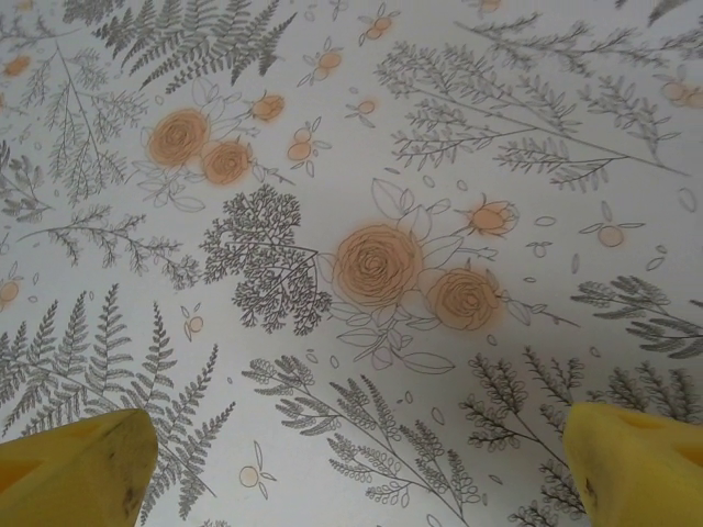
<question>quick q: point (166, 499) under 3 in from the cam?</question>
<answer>No</answer>
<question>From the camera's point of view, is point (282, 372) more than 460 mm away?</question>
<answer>No</answer>
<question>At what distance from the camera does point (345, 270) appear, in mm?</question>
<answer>Roughly 196 mm from the viewpoint.</answer>
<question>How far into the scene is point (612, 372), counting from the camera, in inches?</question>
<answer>Approximately 6.2 in.</answer>
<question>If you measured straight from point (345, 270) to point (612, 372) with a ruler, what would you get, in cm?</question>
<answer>roughly 11.3 cm</answer>
